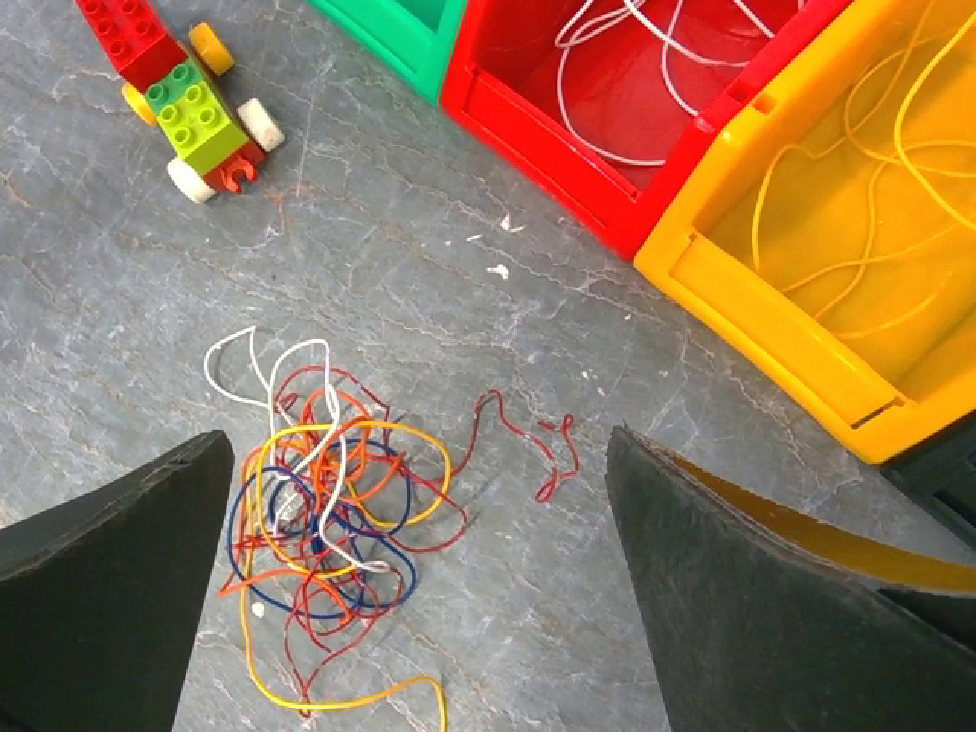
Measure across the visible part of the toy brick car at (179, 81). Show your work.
Actual size ≈ 6.3 cm
Edges: (134, 111), (228, 50)
Size in pixels = sqrt((228 - 134)^2 + (111 - 50)^2) = 112 px
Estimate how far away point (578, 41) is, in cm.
33.0
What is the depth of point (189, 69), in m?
0.333
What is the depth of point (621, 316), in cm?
30.6
